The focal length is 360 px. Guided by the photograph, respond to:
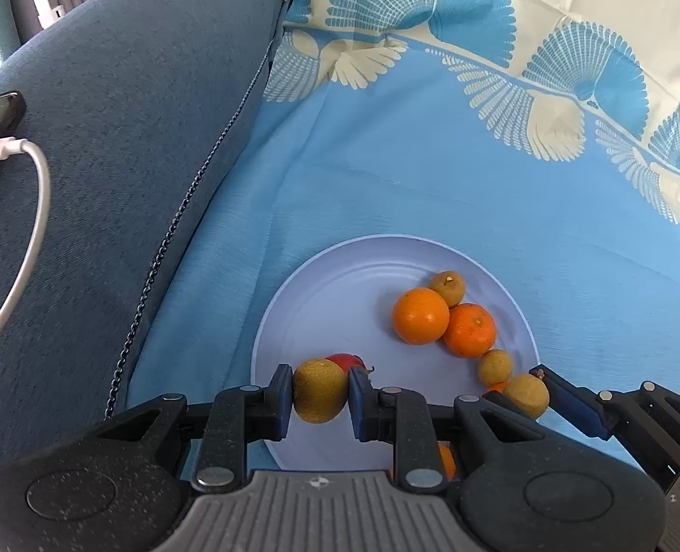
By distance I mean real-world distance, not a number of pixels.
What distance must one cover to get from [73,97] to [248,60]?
0.20 meters

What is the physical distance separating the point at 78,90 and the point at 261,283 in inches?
6.78

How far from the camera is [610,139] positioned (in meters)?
0.40

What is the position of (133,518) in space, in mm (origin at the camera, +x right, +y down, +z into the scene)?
(-34, 40, 41)

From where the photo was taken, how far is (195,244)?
0.23m

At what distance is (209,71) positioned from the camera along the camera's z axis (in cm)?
22.3

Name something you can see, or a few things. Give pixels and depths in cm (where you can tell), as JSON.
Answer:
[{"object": "red tomato", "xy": [344, 361]}, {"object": "blue cloth", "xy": [427, 184], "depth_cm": 30.4}, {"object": "white cable", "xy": [35, 240]}, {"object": "pale plate", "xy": [279, 312], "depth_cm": 21.2}, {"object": "yellow-green fruit", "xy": [320, 391], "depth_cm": 12.5}, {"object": "blue cushion", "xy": [117, 160], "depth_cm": 15.2}]

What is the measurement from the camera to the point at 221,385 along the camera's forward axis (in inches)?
7.88

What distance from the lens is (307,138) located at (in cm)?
30.3

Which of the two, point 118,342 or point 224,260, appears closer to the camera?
point 118,342

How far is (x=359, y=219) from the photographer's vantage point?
27.7 cm

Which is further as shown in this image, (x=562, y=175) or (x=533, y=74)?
(x=533, y=74)

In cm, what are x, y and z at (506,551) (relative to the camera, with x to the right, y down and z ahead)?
(2.6, 4.1, 3.7)

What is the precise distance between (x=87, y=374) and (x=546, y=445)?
18.8 centimetres

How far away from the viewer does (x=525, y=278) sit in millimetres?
276

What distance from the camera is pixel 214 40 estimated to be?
0.735ft

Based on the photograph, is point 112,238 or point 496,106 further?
point 496,106

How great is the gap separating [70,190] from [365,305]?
0.615 feet
